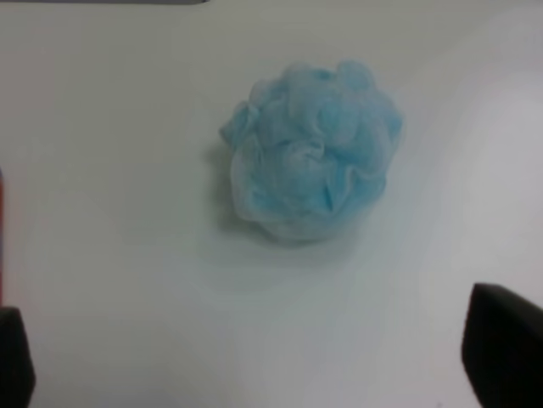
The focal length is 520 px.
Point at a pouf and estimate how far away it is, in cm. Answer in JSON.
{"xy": [314, 149], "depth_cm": 33.0}
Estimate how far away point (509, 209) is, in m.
0.41
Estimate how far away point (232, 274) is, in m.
0.40
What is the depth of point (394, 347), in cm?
35.9
